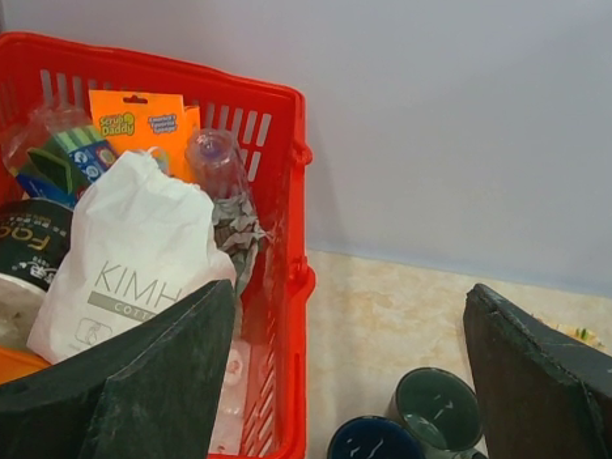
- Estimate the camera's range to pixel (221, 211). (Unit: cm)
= 53.5
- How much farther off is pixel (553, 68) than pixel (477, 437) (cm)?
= 12.6
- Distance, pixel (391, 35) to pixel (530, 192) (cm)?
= 30.3
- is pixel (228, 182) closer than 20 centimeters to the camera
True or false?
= false
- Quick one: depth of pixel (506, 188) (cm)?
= 69.3
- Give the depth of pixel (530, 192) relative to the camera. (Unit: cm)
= 69.6
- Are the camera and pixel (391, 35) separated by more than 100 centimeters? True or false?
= false
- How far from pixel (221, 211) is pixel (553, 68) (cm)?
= 42.0
